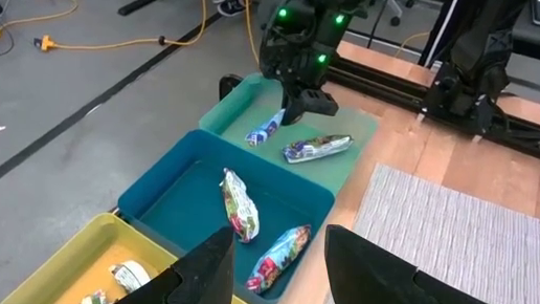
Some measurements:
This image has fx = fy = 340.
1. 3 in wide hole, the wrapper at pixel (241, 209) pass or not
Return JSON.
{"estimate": true}
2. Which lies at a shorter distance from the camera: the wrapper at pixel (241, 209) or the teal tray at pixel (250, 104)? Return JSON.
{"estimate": "wrapper"}
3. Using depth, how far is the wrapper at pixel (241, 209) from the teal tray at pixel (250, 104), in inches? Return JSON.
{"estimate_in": 10.6}
